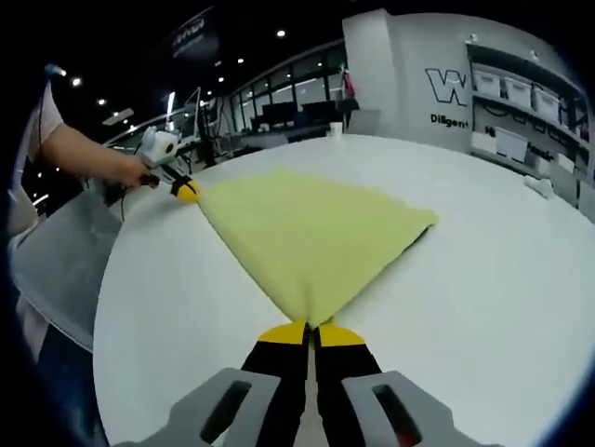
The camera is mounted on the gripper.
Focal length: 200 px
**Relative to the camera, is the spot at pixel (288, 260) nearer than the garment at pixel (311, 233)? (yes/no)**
Yes.

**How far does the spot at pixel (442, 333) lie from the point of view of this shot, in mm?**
99 mm.

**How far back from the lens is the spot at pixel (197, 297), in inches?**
5.9 in.

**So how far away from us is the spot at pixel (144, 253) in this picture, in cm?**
21.9 cm.

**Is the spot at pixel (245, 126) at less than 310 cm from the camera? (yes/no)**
No.

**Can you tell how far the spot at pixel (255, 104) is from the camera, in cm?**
503.9 cm.

